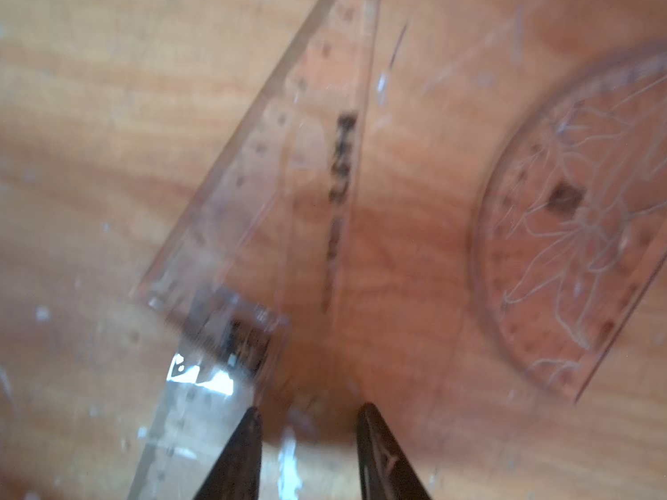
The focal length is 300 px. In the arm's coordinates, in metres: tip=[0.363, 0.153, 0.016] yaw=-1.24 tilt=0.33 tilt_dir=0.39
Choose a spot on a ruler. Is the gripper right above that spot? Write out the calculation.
Ruler: at (190, 426)
Where the gripper would land: (313, 417)
Gap right in the image ≈ -0.040 m
Gap up in the image ≈ -0.003 m
Image right, in the arm's axes = (cos(yaw), sin(yaw)) = (cos(-1.24), sin(-1.24)) = (0.325, -0.946)
Image up, in the arm's axes = (-sin(yaw), cos(yaw)) = (0.946, 0.325)
Move = gap right · image right + gap up · image up = -0.040 · (0.325, -0.946) + (-0.003) · (0.946, 0.325) = (-0.016, 0.037) m
Goal = tip + move = (0.363, 0.153) + (-0.016, 0.037) = (0.347, 0.190) m
Distance to move = √((-0.016)² + 0.037²) = 0.040 m
Lined up (within 0.02 m)? 0.040 ≥ 0.02, so no
